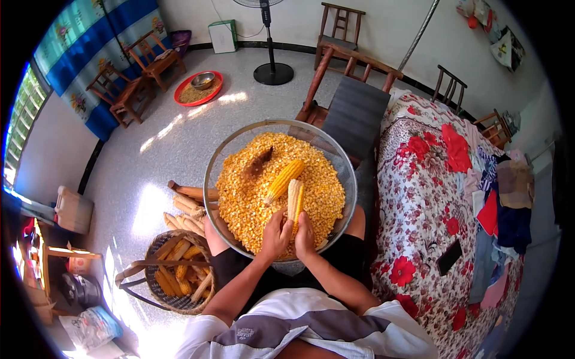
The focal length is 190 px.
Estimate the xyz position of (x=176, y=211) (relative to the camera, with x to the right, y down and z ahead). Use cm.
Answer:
(-67.4, 18.3, 97.9)

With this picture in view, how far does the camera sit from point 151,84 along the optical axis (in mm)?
1244

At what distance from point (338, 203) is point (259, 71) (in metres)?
1.529

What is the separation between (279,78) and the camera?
1414mm

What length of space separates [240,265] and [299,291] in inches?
7.89

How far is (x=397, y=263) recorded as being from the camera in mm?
522

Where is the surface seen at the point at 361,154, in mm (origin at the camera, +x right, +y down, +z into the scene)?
(340, -122, 782)

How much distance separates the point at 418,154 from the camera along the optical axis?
610 mm

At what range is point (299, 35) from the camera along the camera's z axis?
1436 millimetres

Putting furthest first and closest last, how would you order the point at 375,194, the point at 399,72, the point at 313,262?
the point at 375,194, the point at 399,72, the point at 313,262

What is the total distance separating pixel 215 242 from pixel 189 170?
0.755 metres

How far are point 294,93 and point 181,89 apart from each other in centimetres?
108.2

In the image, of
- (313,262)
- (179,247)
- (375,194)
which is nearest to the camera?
(313,262)

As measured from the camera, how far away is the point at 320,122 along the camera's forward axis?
88.4cm

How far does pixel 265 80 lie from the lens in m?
1.489

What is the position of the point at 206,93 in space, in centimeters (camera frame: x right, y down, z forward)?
(-69.0, -76.5, 136.1)

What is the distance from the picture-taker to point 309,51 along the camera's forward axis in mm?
1568

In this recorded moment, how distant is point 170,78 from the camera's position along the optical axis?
4.778ft

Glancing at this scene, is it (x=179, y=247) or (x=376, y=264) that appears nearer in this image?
(x=376, y=264)

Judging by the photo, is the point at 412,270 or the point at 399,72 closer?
the point at 412,270

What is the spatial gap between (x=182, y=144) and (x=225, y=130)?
13.94 inches

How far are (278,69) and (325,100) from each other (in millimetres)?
506
